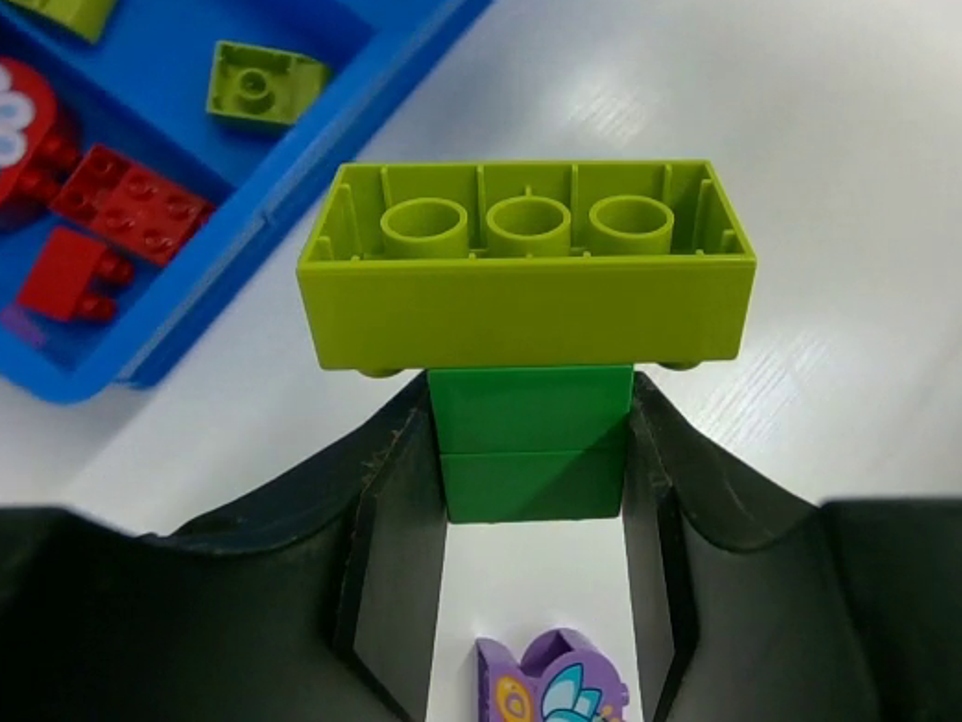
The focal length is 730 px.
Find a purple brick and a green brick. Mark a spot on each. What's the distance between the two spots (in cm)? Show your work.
Purple brick: pixel (560, 693), depth ≈ 30.0 cm
Green brick: pixel (261, 85), depth ≈ 30.9 cm
Gap across the image ≈ 28.6 cm
Depth gap = 30.9 - 30.0 = 0.9 cm
Straight-line distance = √(gap across the image² + depth gap²) = √(28.6² + 0.9²) = 28.6 cm
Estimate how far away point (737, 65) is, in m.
0.400
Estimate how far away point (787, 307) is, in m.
0.388
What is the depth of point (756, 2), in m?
0.408
